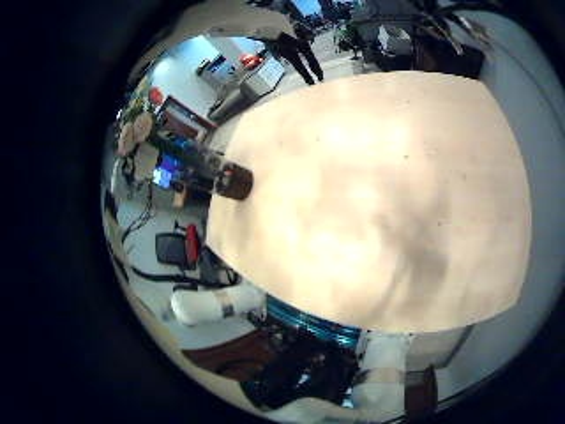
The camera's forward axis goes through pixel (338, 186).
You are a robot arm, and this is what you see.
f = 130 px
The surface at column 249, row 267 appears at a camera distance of 323 mm.
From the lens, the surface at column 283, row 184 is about 359 mm away.
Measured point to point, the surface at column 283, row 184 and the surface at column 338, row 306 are 337 mm apart.
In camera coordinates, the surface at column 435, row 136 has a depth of 260 mm.
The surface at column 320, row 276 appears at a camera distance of 258 mm.
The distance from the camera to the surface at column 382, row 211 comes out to 259 mm.
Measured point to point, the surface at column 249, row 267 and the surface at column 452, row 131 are 688 mm apart.
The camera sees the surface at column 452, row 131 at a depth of 247 mm.
